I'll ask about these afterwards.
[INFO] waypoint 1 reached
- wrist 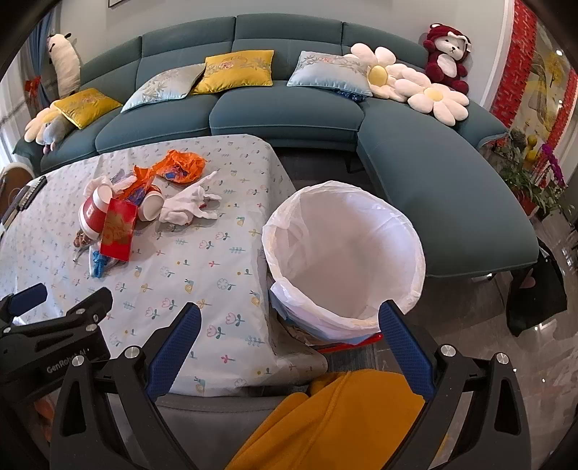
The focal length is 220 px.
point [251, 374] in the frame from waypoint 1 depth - 0.230 m
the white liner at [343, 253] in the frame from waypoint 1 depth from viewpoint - 0.491 m
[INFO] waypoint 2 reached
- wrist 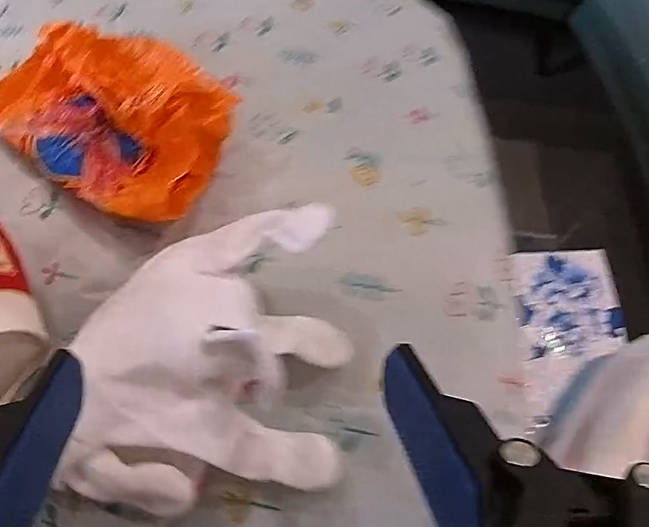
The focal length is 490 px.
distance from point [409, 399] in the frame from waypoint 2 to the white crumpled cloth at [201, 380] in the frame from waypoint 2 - 0.074 m
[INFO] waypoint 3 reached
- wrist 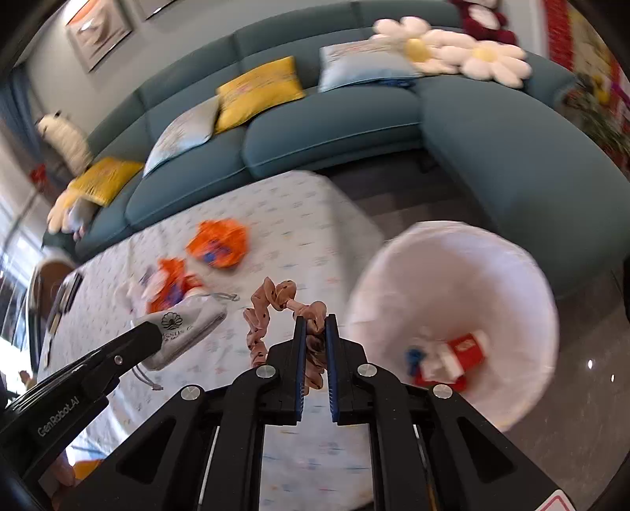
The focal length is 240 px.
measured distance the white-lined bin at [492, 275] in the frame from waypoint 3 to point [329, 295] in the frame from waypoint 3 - 0.236 m
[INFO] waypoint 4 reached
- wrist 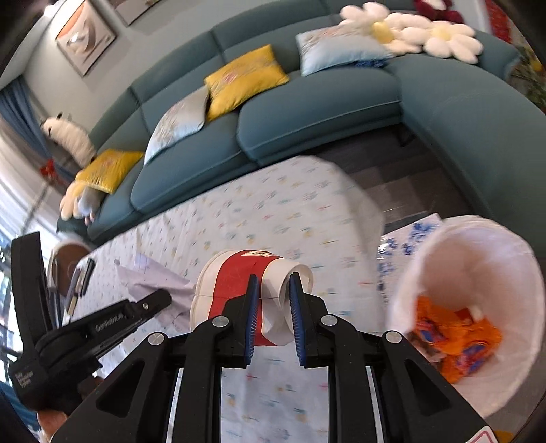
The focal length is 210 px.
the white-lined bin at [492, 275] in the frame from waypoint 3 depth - 0.280 m
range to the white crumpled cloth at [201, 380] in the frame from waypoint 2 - 0.150 m
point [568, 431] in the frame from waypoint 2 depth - 0.186 m
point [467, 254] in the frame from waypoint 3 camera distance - 0.292 m
